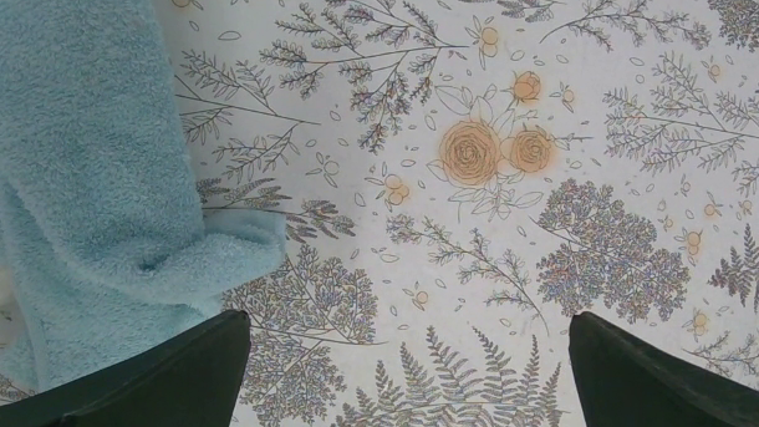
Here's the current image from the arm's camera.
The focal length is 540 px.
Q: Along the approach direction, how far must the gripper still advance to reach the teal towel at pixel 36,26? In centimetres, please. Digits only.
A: 11.2
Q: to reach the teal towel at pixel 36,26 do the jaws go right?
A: no
